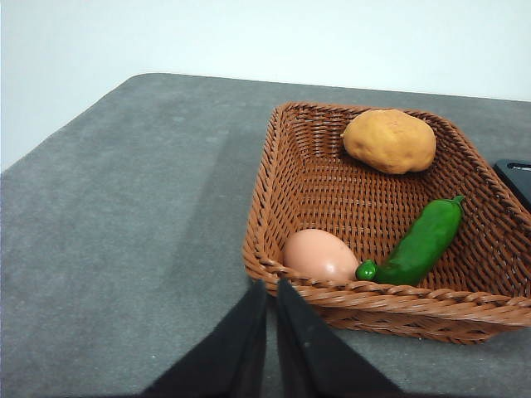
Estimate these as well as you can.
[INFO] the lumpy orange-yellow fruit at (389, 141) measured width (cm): 6.5
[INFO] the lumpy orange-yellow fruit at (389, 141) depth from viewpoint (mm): 372
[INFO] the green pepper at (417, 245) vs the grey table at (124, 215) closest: green pepper
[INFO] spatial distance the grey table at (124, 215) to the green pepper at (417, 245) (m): 0.248
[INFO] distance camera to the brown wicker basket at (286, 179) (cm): 33.5
